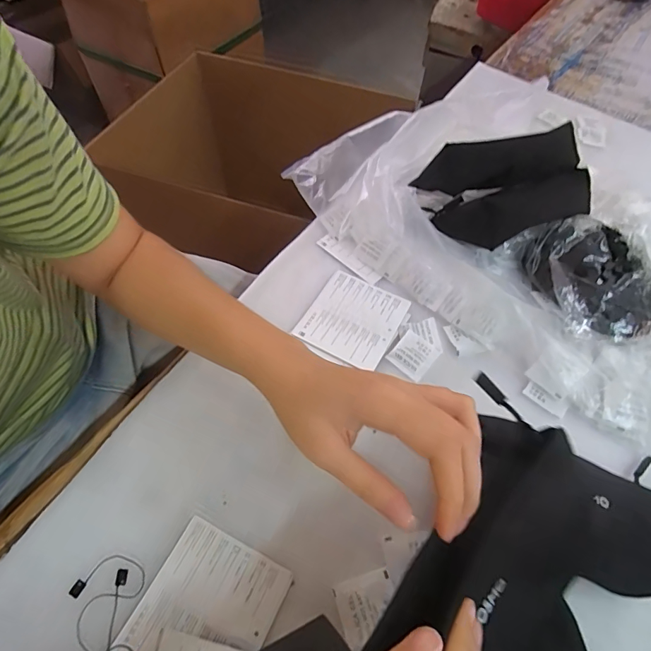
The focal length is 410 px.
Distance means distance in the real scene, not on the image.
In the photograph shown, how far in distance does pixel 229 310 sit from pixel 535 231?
0.37m

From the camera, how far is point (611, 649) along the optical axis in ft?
0.94

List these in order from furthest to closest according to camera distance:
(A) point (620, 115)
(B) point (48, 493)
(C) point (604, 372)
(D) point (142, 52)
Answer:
(D) point (142, 52) → (A) point (620, 115) → (C) point (604, 372) → (B) point (48, 493)

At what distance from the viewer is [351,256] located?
0.48m

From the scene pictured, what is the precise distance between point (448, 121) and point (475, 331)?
11.57 inches

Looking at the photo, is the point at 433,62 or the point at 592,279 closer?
the point at 592,279

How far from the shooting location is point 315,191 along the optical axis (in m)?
0.50

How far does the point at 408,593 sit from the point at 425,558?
0.065 feet

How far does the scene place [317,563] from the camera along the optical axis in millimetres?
311

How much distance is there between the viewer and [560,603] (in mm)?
259

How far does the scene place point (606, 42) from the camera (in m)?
0.83

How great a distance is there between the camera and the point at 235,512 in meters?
0.33

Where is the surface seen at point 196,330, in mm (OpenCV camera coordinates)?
(-98, 4, 314)

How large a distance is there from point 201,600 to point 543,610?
228 mm

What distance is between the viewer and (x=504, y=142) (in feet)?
1.43

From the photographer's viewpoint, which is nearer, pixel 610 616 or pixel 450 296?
pixel 610 616

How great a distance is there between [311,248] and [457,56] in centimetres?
154.4

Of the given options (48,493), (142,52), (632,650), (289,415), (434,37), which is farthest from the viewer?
(434,37)

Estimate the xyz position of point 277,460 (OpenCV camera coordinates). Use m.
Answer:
(-0.040, 0.112, 0.339)

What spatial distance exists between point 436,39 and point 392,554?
187.1 centimetres

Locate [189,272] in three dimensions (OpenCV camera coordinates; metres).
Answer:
(-0.111, -0.043, 0.337)

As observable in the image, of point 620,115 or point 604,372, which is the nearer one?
point 604,372

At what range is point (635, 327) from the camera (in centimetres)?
39.5
